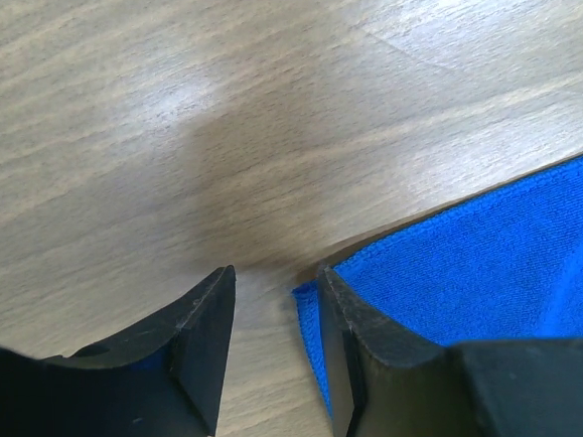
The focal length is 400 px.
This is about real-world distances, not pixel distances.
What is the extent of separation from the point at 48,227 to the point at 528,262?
7.93 inches

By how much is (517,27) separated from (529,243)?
0.289 feet

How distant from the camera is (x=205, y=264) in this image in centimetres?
16.0

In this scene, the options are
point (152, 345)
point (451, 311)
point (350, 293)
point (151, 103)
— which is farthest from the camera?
point (451, 311)

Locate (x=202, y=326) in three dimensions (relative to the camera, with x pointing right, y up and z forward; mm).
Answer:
(-22, -27, 95)

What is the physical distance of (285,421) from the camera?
19.3cm

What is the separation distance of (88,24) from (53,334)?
123 mm

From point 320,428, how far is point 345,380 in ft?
0.478

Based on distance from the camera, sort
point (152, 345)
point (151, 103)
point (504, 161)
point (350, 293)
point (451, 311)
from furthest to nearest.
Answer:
point (451, 311)
point (504, 161)
point (151, 103)
point (350, 293)
point (152, 345)

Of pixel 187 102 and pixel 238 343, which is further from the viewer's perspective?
pixel 238 343

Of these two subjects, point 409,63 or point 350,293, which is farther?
point 409,63

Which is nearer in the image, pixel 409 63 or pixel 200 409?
pixel 200 409

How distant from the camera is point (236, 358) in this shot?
0.178 meters

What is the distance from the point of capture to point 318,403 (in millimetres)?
191

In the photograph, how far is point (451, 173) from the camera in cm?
15.8

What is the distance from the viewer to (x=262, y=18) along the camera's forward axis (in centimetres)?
13.3

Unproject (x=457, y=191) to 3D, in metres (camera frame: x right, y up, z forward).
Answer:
(0.068, 0.011, 0.161)

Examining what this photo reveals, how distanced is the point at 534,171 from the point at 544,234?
3.0 centimetres

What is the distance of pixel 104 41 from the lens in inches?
5.13

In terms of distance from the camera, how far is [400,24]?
13.8 cm

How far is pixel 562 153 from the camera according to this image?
16.1cm

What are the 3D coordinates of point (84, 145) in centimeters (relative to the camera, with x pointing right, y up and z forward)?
(-7.4, 2.6, 14.0)

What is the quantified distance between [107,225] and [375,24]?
122 millimetres
